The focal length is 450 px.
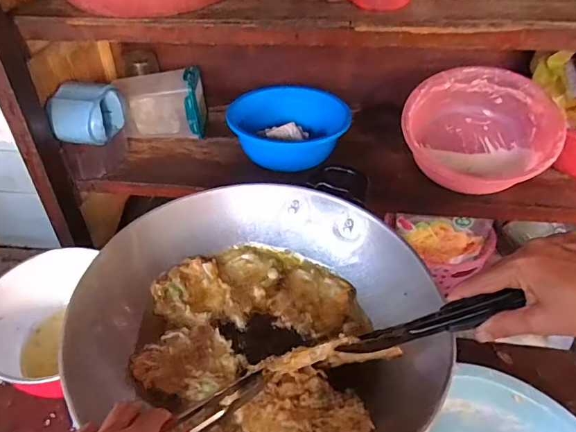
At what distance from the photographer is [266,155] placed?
83.2 cm

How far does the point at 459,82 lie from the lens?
843 millimetres

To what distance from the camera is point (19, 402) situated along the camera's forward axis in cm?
59.8

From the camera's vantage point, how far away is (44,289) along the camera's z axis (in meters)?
0.675

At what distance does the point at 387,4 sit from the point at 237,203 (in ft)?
1.103

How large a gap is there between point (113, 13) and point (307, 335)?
498 millimetres

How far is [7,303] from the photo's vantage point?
63.8 cm

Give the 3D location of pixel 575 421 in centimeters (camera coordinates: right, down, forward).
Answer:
(31.6, 22.8, 52.9)

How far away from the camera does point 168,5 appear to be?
0.603 metres

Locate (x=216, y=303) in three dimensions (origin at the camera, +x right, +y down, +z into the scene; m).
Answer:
(-0.087, 0.105, 0.540)

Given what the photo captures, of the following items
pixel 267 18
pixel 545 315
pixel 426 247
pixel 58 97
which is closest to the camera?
pixel 545 315

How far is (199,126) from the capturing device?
89.3 cm

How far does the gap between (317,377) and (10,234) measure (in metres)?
1.604

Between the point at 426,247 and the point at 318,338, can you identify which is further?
the point at 426,247

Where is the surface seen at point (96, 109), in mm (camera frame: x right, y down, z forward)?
(-325, -179, 740)

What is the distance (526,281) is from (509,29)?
1.241 feet

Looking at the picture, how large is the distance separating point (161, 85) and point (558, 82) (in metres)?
0.714

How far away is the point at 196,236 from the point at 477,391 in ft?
1.296

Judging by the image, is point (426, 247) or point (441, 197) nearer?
point (441, 197)

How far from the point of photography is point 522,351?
668mm

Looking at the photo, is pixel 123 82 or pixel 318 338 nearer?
pixel 318 338

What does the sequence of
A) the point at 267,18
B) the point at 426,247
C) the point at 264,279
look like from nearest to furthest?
1. the point at 264,279
2. the point at 267,18
3. the point at 426,247

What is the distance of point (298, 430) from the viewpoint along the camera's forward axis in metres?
0.412
